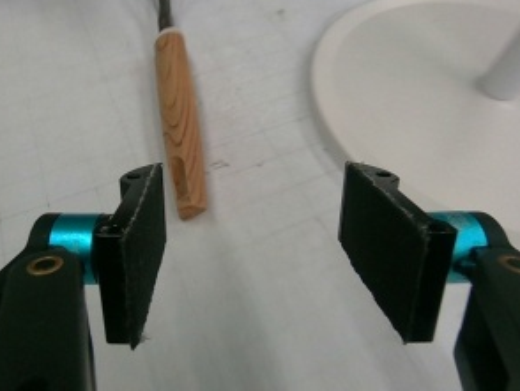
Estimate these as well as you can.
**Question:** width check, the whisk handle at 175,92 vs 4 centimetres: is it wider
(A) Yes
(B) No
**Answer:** B

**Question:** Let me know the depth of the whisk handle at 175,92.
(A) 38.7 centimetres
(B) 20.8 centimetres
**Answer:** B

